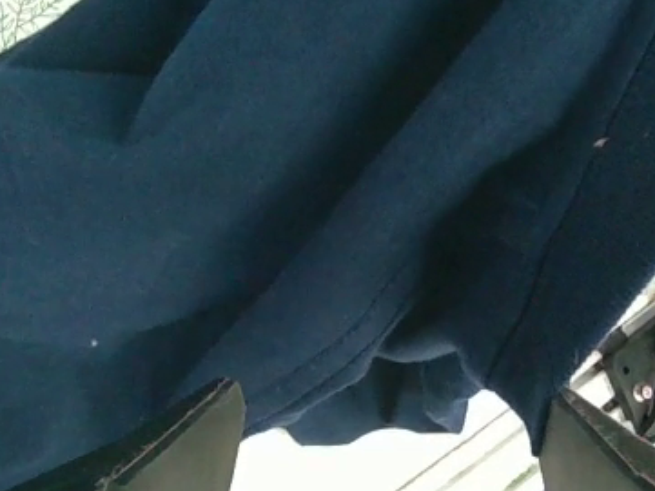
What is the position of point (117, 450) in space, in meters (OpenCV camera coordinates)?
(-0.031, 0.030, 0.104)

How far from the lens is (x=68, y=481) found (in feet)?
0.30

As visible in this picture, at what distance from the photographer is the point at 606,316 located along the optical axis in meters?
0.13

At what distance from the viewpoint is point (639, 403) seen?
49.1cm

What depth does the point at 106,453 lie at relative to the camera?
103mm

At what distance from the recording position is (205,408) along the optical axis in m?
0.13

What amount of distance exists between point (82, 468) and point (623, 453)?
0.08 m

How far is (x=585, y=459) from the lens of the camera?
0.11 meters

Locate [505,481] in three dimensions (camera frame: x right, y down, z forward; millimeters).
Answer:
(116, 155, 443)

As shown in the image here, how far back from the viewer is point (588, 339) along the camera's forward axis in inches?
5.38

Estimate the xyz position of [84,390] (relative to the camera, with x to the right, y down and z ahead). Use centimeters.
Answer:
(-10.5, 6.3, 31.2)

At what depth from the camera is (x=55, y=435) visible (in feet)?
1.03

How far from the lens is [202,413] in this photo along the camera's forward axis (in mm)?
123
